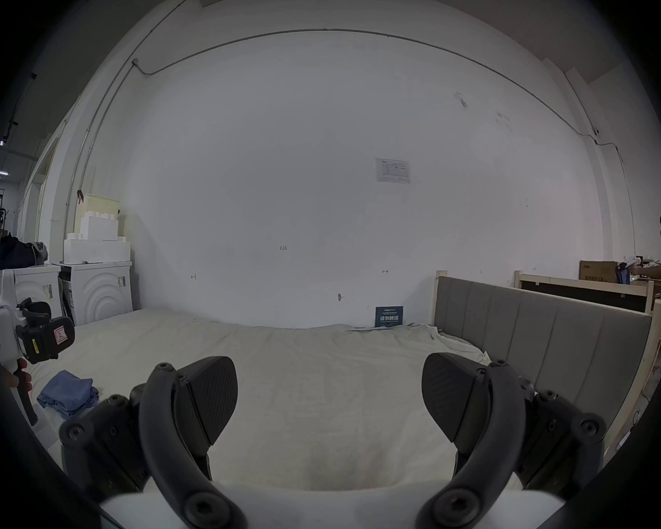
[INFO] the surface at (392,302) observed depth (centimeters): 121.1
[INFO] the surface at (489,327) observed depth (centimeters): 61.5
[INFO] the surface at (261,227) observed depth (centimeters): 118.9
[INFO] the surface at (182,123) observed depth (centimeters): 114.2
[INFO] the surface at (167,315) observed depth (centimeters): 105.2
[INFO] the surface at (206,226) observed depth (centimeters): 118.4
